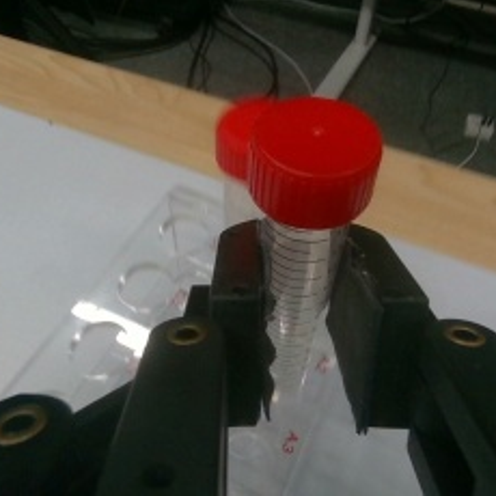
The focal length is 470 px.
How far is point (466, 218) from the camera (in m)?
0.291
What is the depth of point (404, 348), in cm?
7.6
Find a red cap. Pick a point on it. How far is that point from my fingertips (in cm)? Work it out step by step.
Where the fingertips would meet: at (288, 264), depth ≈ 11.2 cm
Red cap: at (318, 141), depth ≈ 6.6 cm
Forward = object depth − fingertip depth = 6.6 − 11.2 = -4.6 cm
Right of the fingertips ≈ 0.1 cm
Down from the fingertips ≈ -2.0 cm
Total distance = √(forward² + right² + down²) = √((-4.6)² + 0.1² + (-2.0)²) = 5.0 cm
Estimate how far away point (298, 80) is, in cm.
144.0
